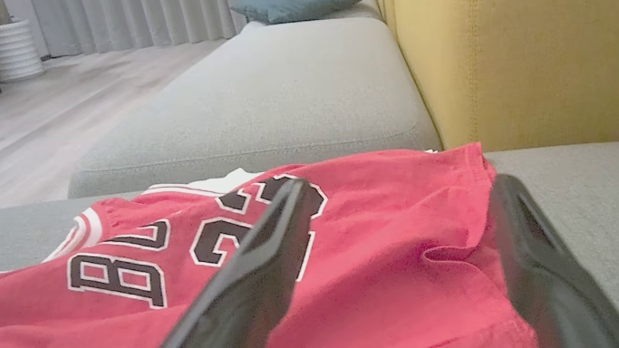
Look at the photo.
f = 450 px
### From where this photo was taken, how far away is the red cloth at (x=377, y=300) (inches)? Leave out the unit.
10.1

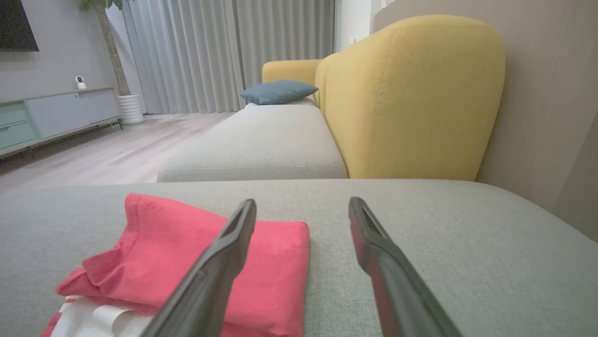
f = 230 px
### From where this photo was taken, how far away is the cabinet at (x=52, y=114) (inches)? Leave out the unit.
75.4

